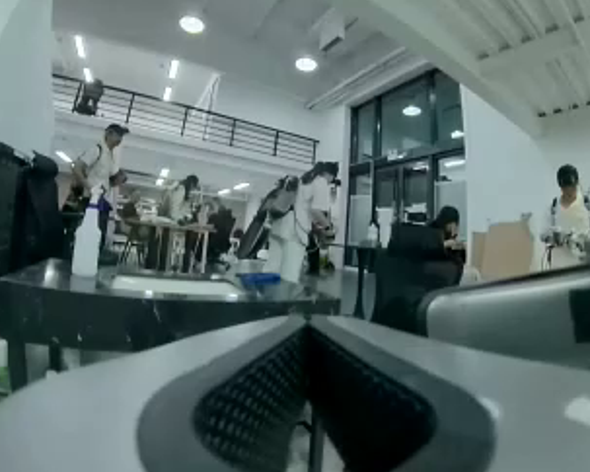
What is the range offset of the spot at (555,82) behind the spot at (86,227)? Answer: 1.46 metres.
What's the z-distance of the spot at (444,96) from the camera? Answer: 4.85 metres.
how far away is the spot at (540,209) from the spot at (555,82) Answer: 1.73 metres.
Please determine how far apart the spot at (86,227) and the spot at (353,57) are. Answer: 6.85 metres.
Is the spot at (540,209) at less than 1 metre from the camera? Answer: No.
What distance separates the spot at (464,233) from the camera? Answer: 4.48 metres.
